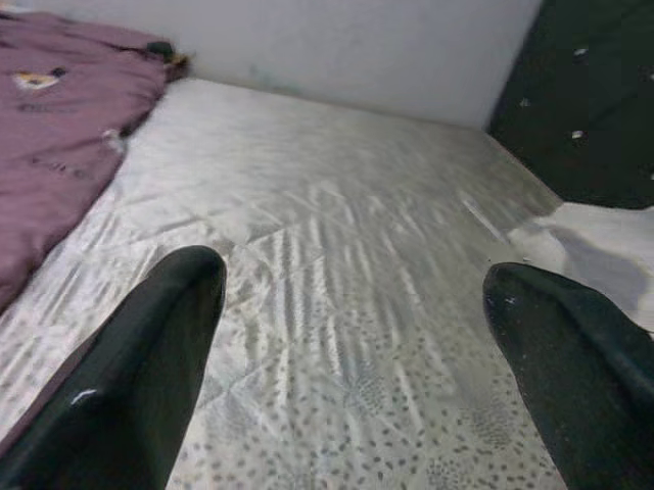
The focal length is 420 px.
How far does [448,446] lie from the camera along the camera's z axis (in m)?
0.448

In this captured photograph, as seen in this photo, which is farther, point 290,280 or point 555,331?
point 290,280

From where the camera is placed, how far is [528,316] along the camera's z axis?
3.34 inches

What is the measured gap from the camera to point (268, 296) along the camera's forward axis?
0.574 metres

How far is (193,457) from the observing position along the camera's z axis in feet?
1.251

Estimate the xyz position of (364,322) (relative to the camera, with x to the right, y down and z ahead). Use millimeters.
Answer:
(47, 107, 574)

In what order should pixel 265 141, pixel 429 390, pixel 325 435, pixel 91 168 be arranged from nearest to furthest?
pixel 325 435
pixel 429 390
pixel 91 168
pixel 265 141

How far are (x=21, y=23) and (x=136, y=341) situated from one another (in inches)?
54.39

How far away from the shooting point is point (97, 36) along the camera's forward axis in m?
1.113

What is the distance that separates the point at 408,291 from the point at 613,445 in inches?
23.57

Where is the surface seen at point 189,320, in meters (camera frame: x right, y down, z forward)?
(-0.027, 0.015, 0.081)

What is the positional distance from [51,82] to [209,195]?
51.0 centimetres

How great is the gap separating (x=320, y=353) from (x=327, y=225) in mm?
300

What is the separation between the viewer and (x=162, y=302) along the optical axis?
7.3cm

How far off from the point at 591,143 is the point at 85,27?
4.496 ft

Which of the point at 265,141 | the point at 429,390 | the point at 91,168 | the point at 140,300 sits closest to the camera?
the point at 140,300

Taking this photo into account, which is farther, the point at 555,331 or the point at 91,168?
the point at 91,168

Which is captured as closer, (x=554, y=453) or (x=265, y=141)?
(x=554, y=453)

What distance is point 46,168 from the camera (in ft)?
2.176

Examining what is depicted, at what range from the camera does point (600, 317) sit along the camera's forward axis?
7.0cm

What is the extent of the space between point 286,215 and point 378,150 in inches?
18.45

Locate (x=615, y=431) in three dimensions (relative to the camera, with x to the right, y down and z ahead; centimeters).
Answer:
(4.3, 2.8, 6.2)

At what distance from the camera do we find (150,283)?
3.14 inches
